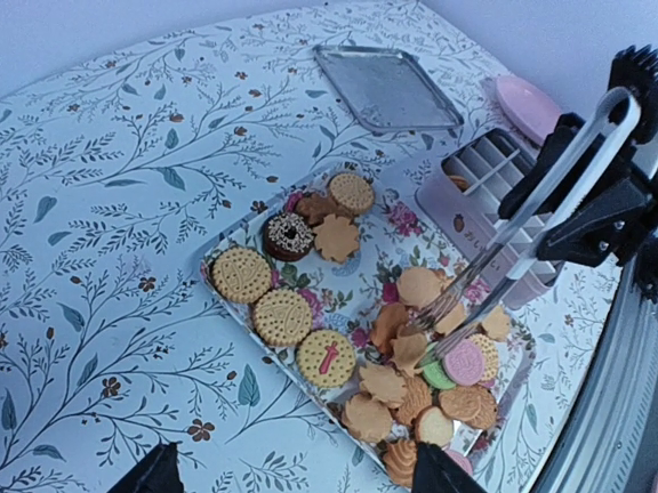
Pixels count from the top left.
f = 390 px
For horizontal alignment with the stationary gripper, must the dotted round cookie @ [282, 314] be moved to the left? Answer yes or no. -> No
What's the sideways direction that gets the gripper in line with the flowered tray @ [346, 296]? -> Right
